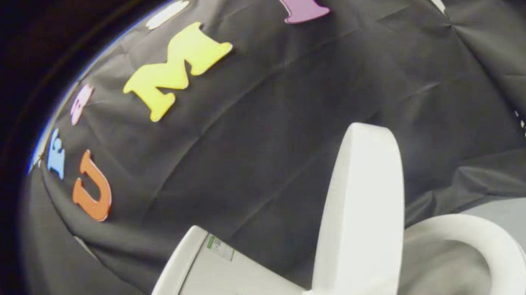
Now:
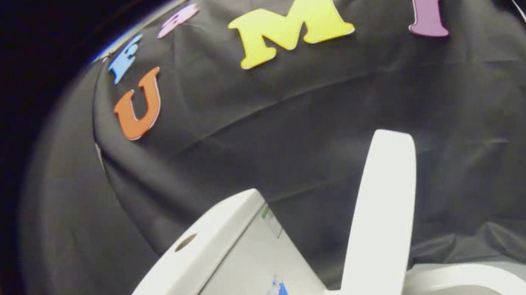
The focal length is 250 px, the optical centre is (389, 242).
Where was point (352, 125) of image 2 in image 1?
[276, 128]
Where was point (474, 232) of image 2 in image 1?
[450, 181]
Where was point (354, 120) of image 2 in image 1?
[276, 123]
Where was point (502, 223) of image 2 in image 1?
[474, 165]
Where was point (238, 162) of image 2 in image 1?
[196, 202]
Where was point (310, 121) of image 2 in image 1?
[237, 140]
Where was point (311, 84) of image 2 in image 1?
[221, 107]
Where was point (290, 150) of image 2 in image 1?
[234, 172]
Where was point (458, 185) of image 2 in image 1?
[410, 143]
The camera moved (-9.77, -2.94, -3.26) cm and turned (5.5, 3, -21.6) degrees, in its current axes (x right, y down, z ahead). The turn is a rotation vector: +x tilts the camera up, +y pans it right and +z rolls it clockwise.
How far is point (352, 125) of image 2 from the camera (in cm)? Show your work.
In image 1: (276, 128)
Lens distortion: too large to triangulate
Depth by eye ≈ 67.7 cm
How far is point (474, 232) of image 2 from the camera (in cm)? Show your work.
In image 1: (450, 181)
Lens distortion: too large to triangulate
Depth by eye ≈ 99.5 cm
